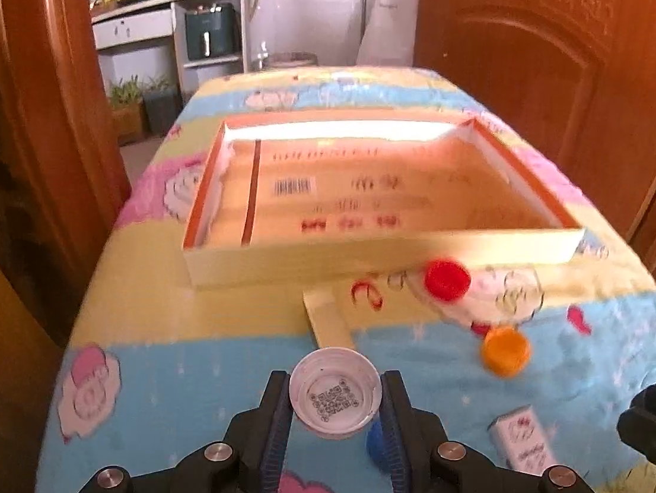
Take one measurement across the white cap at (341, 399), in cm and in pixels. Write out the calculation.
Physical size ≈ 3.1 cm
Edges: (312, 352), (360, 431)
Size in the image = sqrt((360 - 312)^2 + (431 - 352)^2) = 92 px
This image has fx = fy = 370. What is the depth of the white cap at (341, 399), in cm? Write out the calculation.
Depth = focal length * physical size / size in the image = 370 * 3.1 / 92 = 12.5 cm
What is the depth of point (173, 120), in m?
1.59
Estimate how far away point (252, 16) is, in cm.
154.3
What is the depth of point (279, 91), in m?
0.54
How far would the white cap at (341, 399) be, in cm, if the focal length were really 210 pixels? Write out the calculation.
Depth = focal length * physical size / size in the image = 210 * 3.1 / 92 = 7.1 cm
